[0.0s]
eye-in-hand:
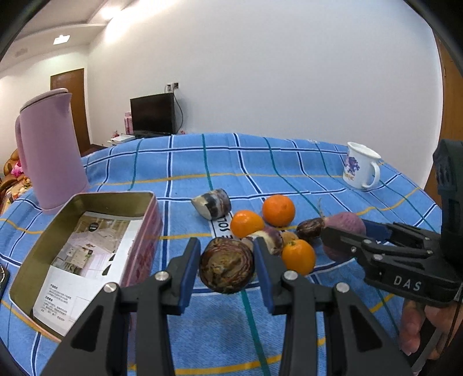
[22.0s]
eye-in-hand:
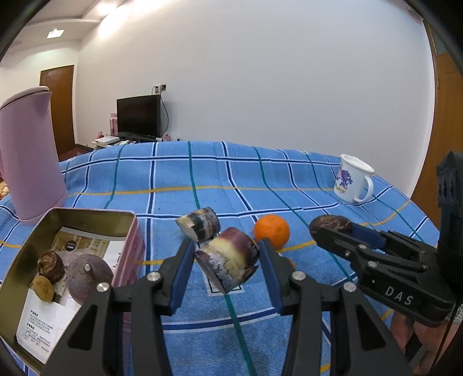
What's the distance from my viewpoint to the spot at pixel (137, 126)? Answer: About 165.6cm
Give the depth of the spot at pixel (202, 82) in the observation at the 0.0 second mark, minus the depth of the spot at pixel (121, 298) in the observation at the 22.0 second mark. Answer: 132.8cm
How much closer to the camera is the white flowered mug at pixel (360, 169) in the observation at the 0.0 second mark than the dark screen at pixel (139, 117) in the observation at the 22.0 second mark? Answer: 125.8cm
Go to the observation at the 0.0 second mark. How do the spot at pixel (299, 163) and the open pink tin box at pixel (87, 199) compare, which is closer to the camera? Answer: The open pink tin box at pixel (87, 199)
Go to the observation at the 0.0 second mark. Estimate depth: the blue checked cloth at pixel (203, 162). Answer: About 37.2cm
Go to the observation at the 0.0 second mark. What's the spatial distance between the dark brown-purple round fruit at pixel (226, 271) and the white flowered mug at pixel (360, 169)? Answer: About 40.7cm
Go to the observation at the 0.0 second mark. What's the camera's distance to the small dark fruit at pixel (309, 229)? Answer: About 19.0cm
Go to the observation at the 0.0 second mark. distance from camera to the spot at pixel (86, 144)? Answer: About 306.4cm
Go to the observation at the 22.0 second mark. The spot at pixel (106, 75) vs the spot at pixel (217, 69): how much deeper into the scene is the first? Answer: About 50.2cm
